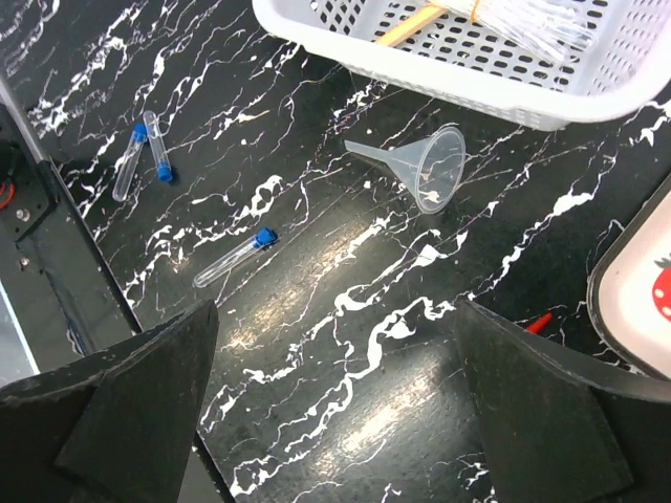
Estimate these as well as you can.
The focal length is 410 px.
**Operator check: the wooden stick at (423,18) left or right of TCP?**
Right.

**In the left-right direction, how far is the strawberry-print tray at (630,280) from the fingers? Roughly is fine.**
Right: 20 cm.

**Please estimate how far the strawberry-print tray lies ahead of the gripper tips along its pointing axis. Roughly is fine.**
8 cm.

**Would a 60 cm advance of the TCP along its approach vector fall short of the wooden stick at (423,18)? (Y/N)**
N.

